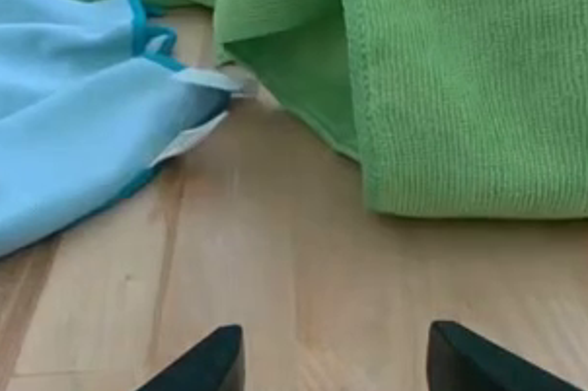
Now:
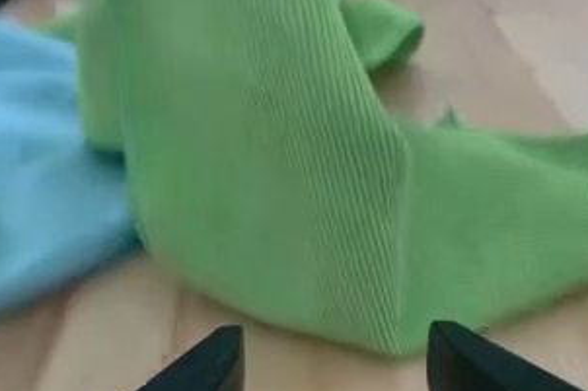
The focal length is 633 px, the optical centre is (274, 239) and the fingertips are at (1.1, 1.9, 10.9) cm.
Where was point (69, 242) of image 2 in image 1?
[55, 192]
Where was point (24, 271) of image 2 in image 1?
[8, 221]
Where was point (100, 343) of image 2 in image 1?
[86, 293]
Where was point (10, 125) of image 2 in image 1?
out of view
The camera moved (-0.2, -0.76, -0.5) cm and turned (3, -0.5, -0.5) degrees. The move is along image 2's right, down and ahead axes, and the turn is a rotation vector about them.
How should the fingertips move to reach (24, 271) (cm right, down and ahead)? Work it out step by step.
In image 1: (8, 221)
Lens distortion: small
Without the rotation = (8, 221) rotated by (-3, 0.5, 0.5) degrees = (15, 252)
Shift in y = 252 - 271 = -19 px
Pixels from centre = 252 - 239 = 13 px
Depth = (focal length · move down - pixels from centre · move ahead) / shift = (633 · (-0.76) - 13 · (-0.5)) / (-19) = (-481.08 - (-6.5)) / (-19) = -474.58 / (-19) = 25.0 cm
Right of the camera = (x - centre x) · depth / focal length = (24 - 274) · 25.0 / 633 = -9.9 cm
Down from the camera = (y - centre y) · depth / focal length = (271 - 239) · 25.0 / 633 = 1.3 cm
From the fingertips = (right, down, depth) - fingertips = (-9.9, 1.3, 25.0) - (1.1, 1.9, 10.9) = (-11.0, -0.6, 14.1) cm
Would the fingertips close on that exact spot? no
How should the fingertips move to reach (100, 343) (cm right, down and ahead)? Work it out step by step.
In image 1: (86, 293)
Lens distortion: small
Without the rotation = (86, 293) rotated by (-3, 0.5, 0.5) degrees = (90, 325)
Shift in y = 325 - 343 = -18 px
Pixels from centre = 325 - 239 = 86 px
Depth = (focal length · move down - pixels from centre · move ahead) / shift = (633 · (-0.76) - 86 · (-0.5)) / (-18) = (-481.08 - (-43)) / (-18) = -438.08 / (-18) = 24.3 cm
Right of the camera = (x - centre x) · depth / focal length = (100 - 274) · 24.3 / 633 = -6.7 cm
Down from the camera = (y - centre y) · depth / focal length = (343 - 239) · 24.3 / 633 = 4.0 cm
From the fingertips = (right, down, depth) - fingertips = (-6.7, 4.0, 24.3) - (1.1, 1.9, 10.9) = (-7.8, 2.1, 13.4) cm
Would the fingertips close on that exact spot? no
